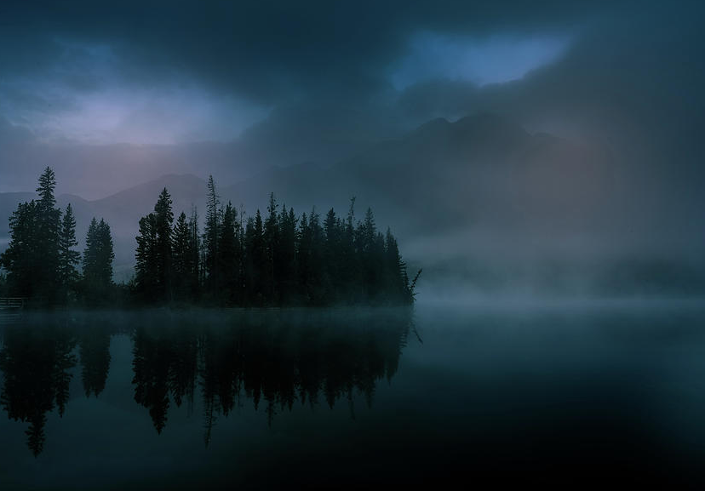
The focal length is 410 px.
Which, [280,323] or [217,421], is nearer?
[217,421]

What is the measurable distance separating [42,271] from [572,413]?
84.1 metres

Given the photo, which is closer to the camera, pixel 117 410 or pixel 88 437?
pixel 88 437

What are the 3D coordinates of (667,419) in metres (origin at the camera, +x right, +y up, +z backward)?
(15.31, -8.52, -20.35)

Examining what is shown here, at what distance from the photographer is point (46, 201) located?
75602 millimetres

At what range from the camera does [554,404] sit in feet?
72.4

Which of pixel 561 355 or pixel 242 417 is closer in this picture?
pixel 242 417

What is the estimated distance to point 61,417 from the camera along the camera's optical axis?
17955 mm

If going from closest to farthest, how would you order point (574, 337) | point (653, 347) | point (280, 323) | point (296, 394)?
point (296, 394), point (653, 347), point (574, 337), point (280, 323)

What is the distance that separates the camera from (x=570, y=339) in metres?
55.1

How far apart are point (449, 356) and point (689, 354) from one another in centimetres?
2657

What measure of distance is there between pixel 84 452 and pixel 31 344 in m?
32.2

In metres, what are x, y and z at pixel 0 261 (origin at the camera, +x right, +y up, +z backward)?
(-62.21, -2.91, -71.74)

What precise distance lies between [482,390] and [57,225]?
83013 mm

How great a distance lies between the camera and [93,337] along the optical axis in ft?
150

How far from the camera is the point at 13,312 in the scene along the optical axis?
65358 millimetres

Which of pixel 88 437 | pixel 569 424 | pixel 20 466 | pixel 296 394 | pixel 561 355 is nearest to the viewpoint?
pixel 20 466

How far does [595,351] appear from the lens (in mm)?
43644

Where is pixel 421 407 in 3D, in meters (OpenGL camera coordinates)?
(3.53, -8.25, -20.99)

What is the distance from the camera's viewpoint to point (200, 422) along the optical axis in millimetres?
17846

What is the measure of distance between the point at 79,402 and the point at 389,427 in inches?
611

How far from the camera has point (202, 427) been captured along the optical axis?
17.2 m

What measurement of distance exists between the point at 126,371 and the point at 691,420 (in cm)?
3256
